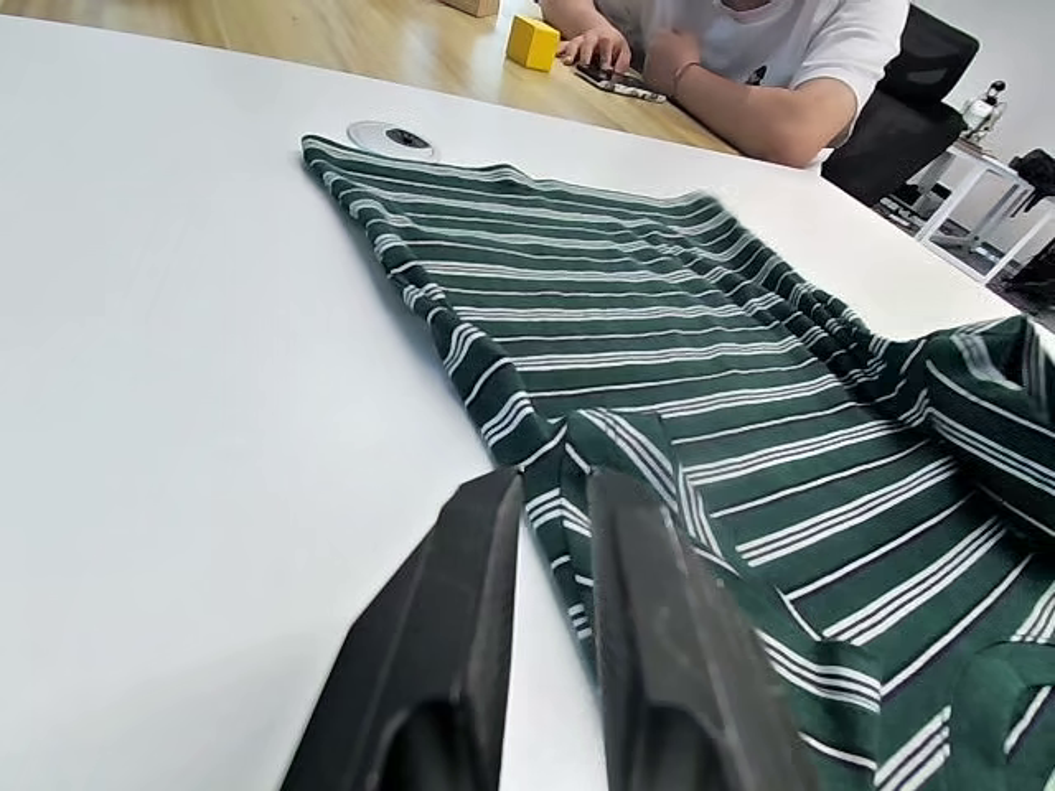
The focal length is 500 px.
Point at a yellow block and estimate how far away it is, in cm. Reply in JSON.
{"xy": [531, 42], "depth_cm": 64.5}
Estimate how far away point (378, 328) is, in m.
0.213
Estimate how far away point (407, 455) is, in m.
0.177
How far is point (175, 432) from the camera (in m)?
0.154
